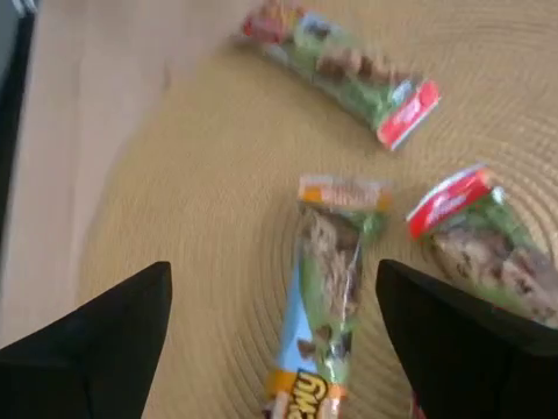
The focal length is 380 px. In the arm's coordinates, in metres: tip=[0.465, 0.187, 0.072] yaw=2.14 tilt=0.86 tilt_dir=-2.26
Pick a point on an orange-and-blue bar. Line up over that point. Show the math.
Orange-and-blue bar: at (328, 290)
Spot straight below the gripper: (311, 311)
Gap right in the picture ≈ 0.008 m
Gap up in the picture ≈ 0.009 m
Picture right, in the arm's axes = (cos(yaw), sin(yaw)) = (cos(2.14), sin(2.14)) = (-0.539, 0.842)
Picture up, in the arm's axes = (-sin(yaw), cos(yaw)) = (-0.842, -0.539)
Move = gap right * picture right + gap up * picture up = 0.008 * (-0.539, 0.842) + 0.009 * (-0.842, -0.539) = (-0.012, 0.002) m
Target = tip + move = (0.465, 0.187) + (-0.012, 0.002) = (0.453, 0.189) m
Length of the move = sqrt((-0.012)^2 + 0.002^2) = 0.012 m
Lined up before the move (within 0.02 m)? 0.012 < 0.02, so yes
